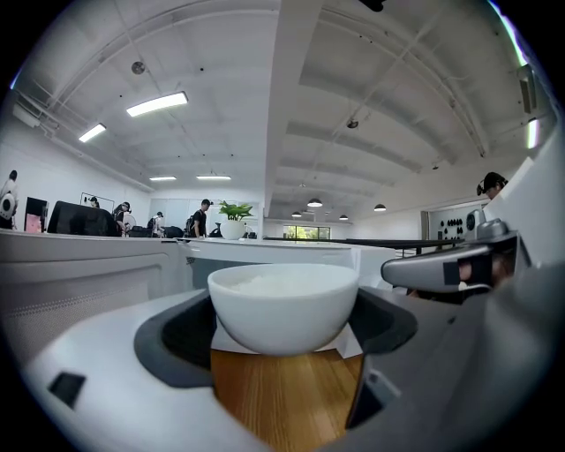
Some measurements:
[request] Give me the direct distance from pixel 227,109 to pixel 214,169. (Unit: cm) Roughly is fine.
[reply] 241
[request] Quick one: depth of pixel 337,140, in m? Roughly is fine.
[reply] 2.97
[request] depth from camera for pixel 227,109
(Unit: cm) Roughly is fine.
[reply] 199
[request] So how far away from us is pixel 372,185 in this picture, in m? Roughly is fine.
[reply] 4.85
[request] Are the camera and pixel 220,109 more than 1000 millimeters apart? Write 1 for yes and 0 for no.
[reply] 1
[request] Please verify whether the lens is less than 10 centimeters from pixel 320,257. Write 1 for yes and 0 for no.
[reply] 0
